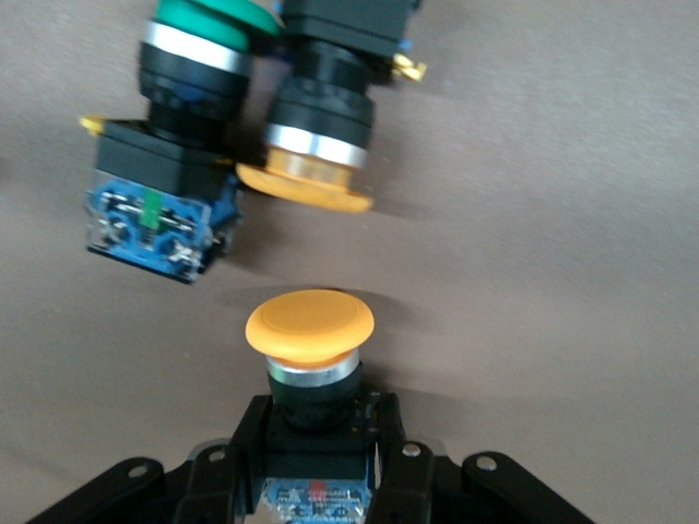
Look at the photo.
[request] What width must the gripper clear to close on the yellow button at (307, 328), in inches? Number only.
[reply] 1.5
